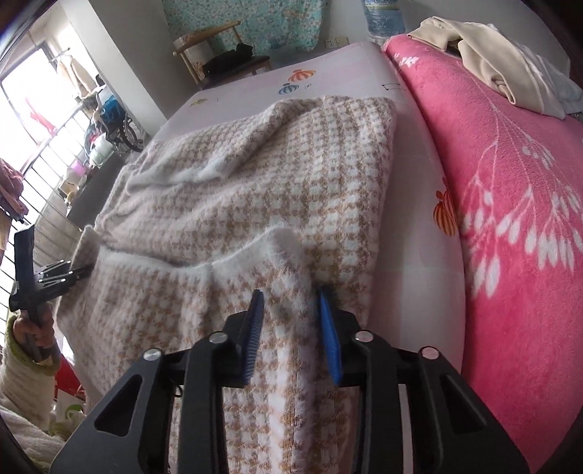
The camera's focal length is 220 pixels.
Question: Range to the point at (135, 121)?
Answer: about 1311mm

Question: What depth would a depth sensor at the camera report for the point at (293, 318)?
Answer: about 113mm

Question: Range to the point at (362, 175)?
Answer: about 141mm

Question: Which object lies further away from the lens, the point at (247, 257) or the point at (304, 407)?
Answer: the point at (247, 257)

